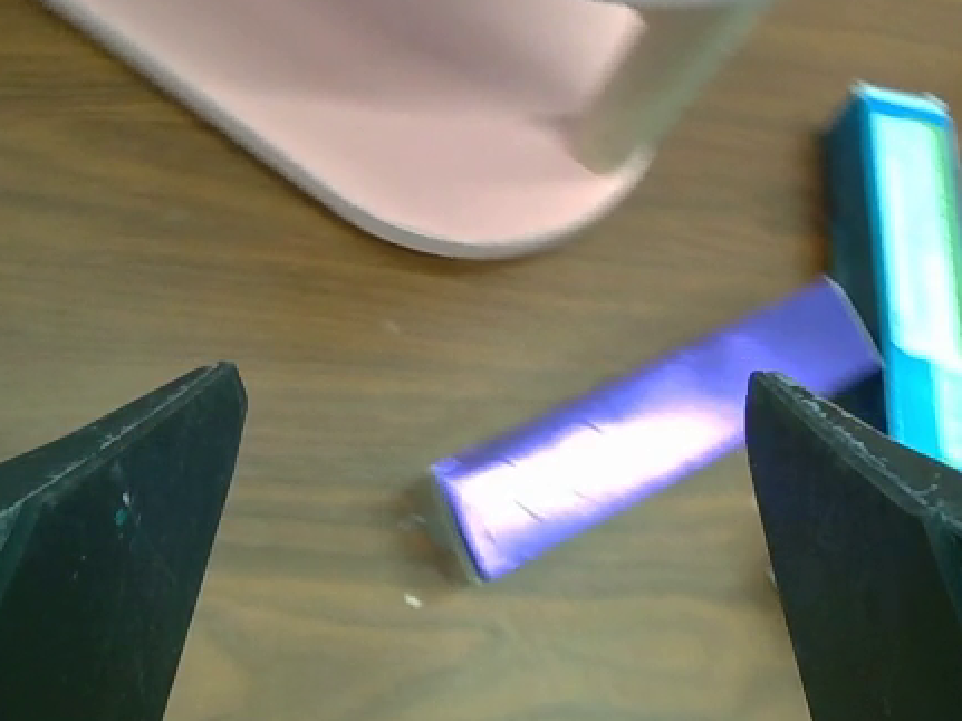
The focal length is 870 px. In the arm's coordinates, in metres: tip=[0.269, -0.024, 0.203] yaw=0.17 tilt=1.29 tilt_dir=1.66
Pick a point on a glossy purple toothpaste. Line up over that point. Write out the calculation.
Glossy purple toothpaste: pixel (536, 485)
Where the gripper would land: (371, 527)
Offset right in the image: about 0.050 m
Offset up in the image: about 0.010 m
Image right, in the arm's axes = (cos(yaw), sin(yaw)) = (cos(0.17), sin(0.17)) = (0.986, 0.169)
Image up, in the arm's axes = (-sin(yaw), cos(yaw)) = (-0.169, 0.986)
Move = offset right * image right + offset up * image up = 0.050 * (0.986, 0.169) + 0.010 * (-0.169, 0.986) = (0.048, 0.018) m
New position = tip + move = (0.269, -0.024) + (0.048, 0.018) = (0.317, -0.006) m
Distance to move = sqrt(0.048^2 + 0.018^2) = 0.051 m
Already lined up (within 0.02 m)? 0.051 >= 0.02, so no
